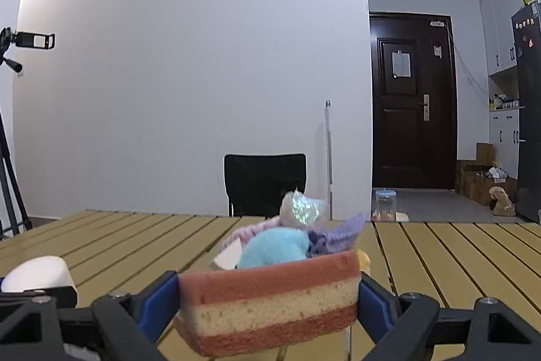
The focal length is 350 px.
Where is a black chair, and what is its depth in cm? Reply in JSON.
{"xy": [265, 180], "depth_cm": 152.7}
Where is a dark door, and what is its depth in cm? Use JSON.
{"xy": [412, 101], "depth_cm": 388.9}
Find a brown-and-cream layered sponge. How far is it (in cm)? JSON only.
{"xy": [270, 310], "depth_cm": 11.7}
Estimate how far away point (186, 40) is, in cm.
198.9
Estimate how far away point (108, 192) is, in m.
2.28
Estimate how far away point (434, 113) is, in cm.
384.5
